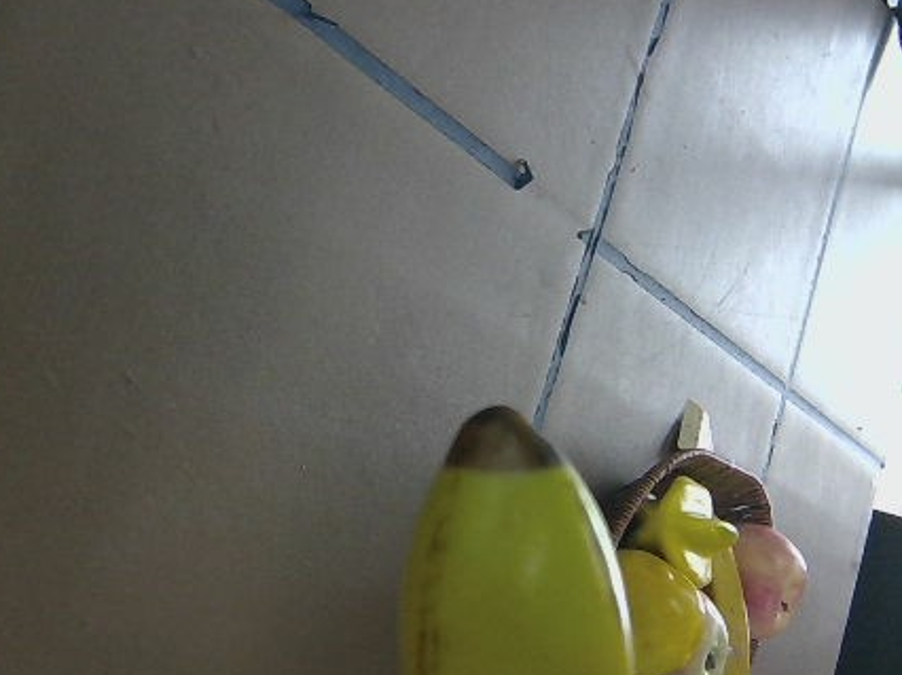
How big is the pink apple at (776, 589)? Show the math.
Physical size ~ 7.2 cm
Edges: (764, 526), (783, 626)
Size in pixels = sqrt((783 - 764)**2 + (626 - 526)**2) = 102 px
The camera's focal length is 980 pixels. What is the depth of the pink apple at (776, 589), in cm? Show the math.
Distance from the camera = focal length * physical size / size in pixels = 980 * 7.2 / 102 = 69.2 cm
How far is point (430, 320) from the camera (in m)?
0.50
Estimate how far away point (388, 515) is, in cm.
49.3
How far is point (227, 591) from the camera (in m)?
0.42
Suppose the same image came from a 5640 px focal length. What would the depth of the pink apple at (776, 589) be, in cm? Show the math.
Distance from the camera = focal length * physical size / size in pixels = 5640 * 7.2 / 102 = 398.1 cm
